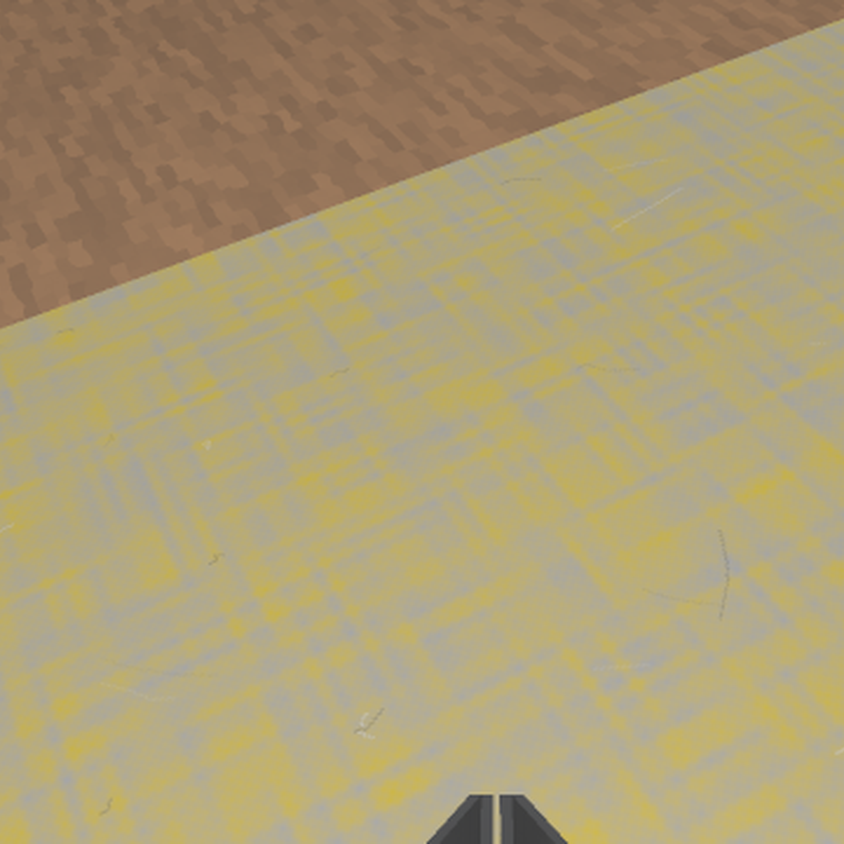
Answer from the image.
<question>Point (706, 533), left of the hand or right of it?</question>
<answer>Right</answer>
<question>Left/right offset of point (514, 305) with respect to the end effector?</question>
<answer>Right by 0.2 inches</answer>
<question>Report the distance point (706, 533) lies ahead of the fingertips along the gripper's heading.</question>
<answer>3.2 inches</answer>
